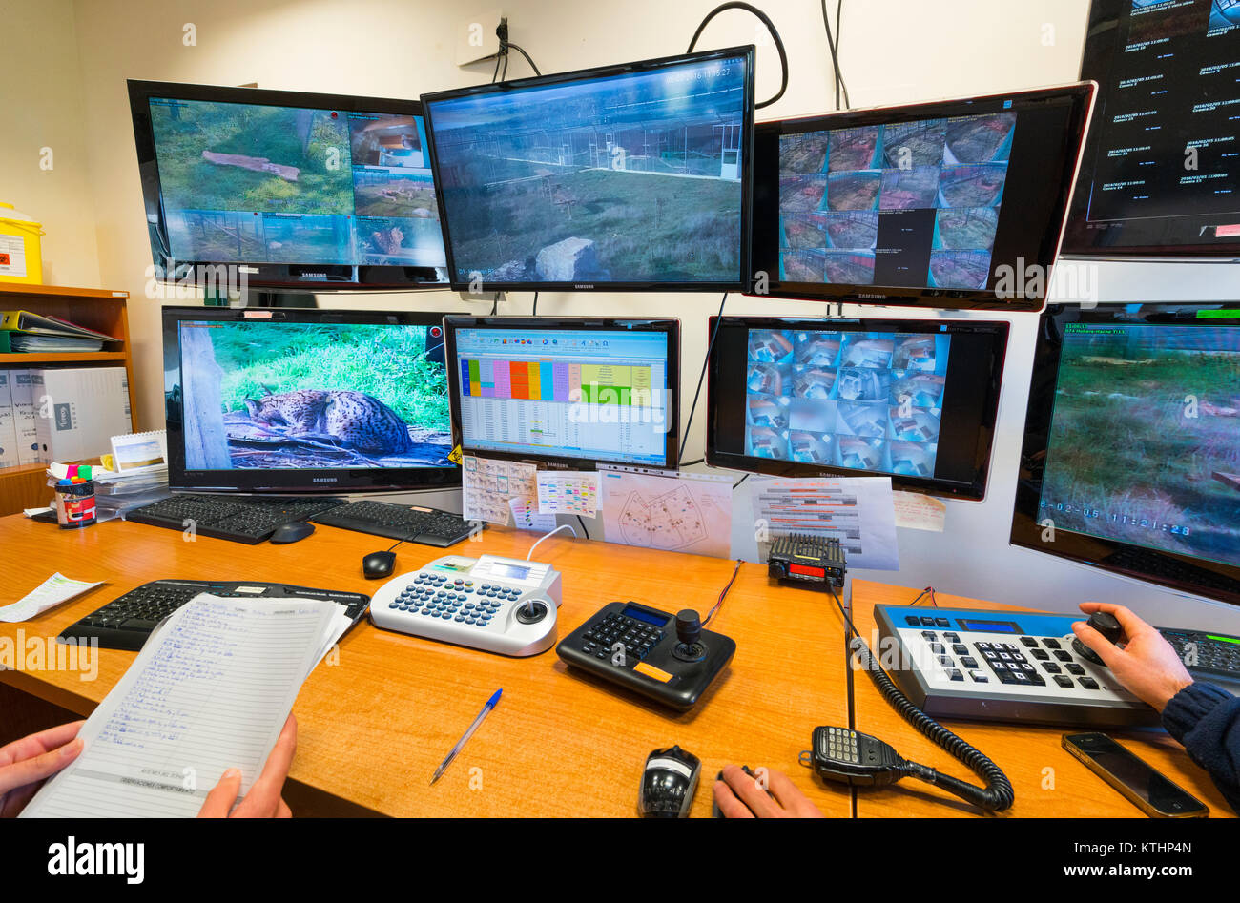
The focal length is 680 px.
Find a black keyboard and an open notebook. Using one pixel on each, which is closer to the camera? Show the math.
Black keyboard: pixel (175, 594), depth ≈ 90.1 cm
Open notebook: pixel (193, 709), depth ≈ 65.2 cm
Comparison: 65.2 < 90.1
Answer: open notebook
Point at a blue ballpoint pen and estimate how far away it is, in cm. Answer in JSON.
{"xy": [466, 736], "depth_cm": 66.2}
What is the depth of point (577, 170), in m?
0.988
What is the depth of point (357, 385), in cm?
121.5
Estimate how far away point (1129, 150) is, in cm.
83.1
